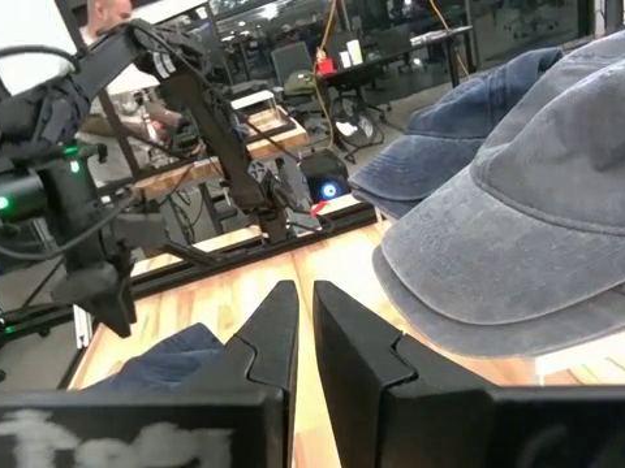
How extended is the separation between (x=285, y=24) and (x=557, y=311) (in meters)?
4.414

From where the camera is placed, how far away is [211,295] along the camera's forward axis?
719 mm

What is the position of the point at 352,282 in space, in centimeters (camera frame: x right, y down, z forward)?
(5.8, 7.4, 64.8)

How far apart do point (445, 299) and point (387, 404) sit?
196 mm

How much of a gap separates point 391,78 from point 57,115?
3977 millimetres

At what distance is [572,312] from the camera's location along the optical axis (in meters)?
0.232

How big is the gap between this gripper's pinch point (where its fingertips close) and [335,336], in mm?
25

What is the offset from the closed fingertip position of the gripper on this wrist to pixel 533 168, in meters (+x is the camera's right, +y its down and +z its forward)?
(0.118, -0.054, 0.127)

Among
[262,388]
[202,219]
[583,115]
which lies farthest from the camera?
[202,219]

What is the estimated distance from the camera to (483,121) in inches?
12.81

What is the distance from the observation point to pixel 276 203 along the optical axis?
0.774 m

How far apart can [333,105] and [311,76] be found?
0.322 meters

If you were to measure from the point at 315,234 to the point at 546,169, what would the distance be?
0.581 metres

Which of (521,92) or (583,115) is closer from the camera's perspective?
(583,115)

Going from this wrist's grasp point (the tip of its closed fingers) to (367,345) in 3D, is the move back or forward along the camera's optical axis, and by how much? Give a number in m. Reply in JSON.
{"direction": "back", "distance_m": 0.037}

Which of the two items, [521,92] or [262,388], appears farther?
[521,92]

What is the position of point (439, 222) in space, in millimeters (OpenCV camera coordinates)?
(77, -7, 266)

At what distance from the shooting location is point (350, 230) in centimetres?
79.8

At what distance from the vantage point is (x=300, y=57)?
386.5cm

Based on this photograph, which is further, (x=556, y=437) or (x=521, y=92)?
(x=521, y=92)

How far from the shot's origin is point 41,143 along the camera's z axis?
0.372 m

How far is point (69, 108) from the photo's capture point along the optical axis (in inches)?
15.63

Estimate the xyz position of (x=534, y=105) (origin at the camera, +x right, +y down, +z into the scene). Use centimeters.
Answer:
(14.1, -8.2, 28.2)

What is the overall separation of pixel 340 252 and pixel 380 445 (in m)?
0.673

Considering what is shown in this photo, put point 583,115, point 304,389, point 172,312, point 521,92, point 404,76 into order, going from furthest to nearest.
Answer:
1. point 404,76
2. point 172,312
3. point 304,389
4. point 521,92
5. point 583,115

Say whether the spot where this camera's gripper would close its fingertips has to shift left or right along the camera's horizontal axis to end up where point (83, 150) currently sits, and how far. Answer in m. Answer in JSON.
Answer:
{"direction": "left", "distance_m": 0.234}

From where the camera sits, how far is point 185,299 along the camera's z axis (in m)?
0.730
